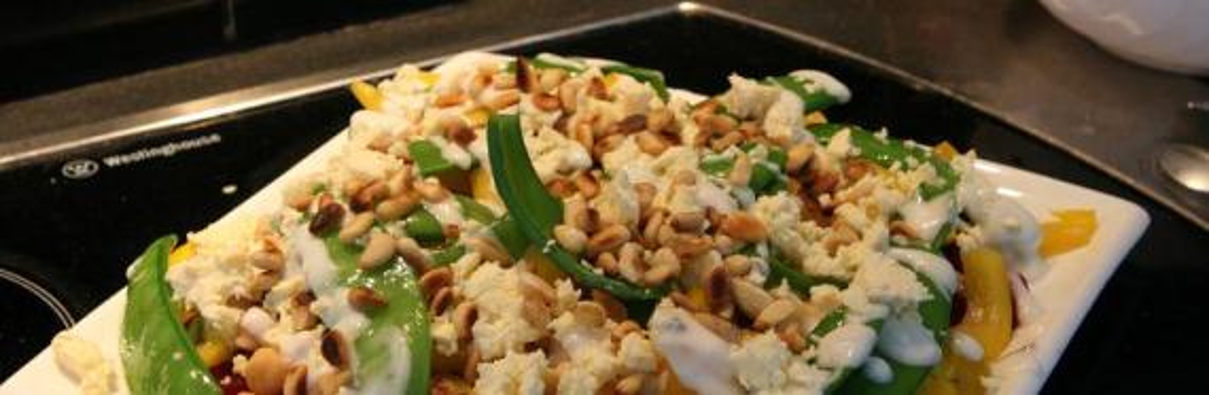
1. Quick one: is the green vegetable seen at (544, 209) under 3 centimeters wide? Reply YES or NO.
YES
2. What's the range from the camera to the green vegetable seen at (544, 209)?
67.2 centimeters.
